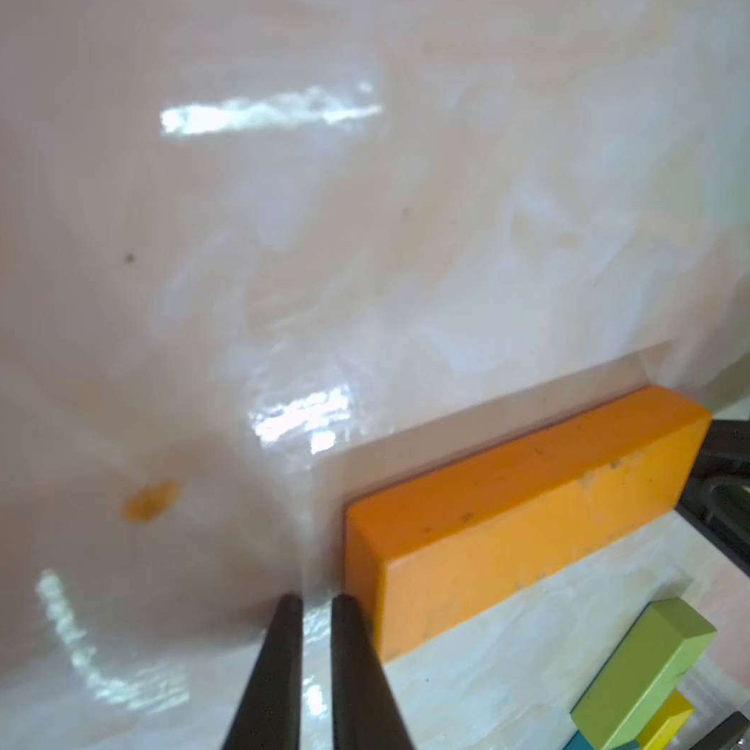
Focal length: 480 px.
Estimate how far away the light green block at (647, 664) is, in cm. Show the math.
True size ≈ 6.5 cm
Edge pixels: (588, 741), (691, 608)
Size in the image = sqrt((691 - 588)^2 + (741 - 608)^2) = 168 px
Depth = focal length * true size / size in the image = 480 * 6.5 / 168 = 18.6 cm
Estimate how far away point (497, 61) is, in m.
0.064
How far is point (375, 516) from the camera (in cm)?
8.5
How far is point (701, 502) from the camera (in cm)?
12.0
